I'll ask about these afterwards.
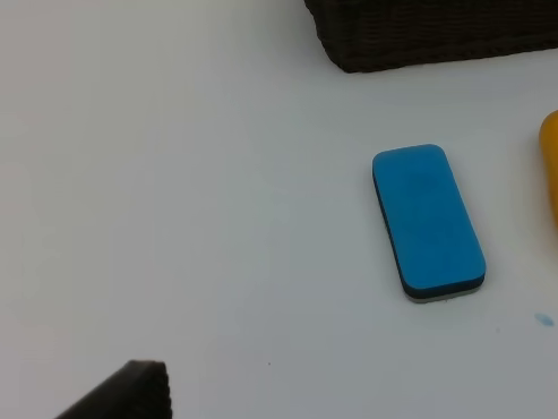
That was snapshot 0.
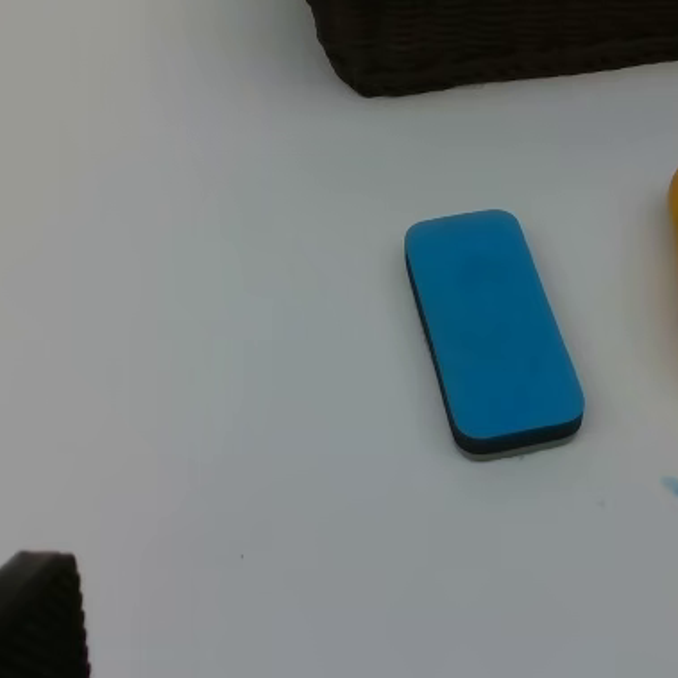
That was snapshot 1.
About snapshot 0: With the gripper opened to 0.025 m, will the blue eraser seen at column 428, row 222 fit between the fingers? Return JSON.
{"result": false}

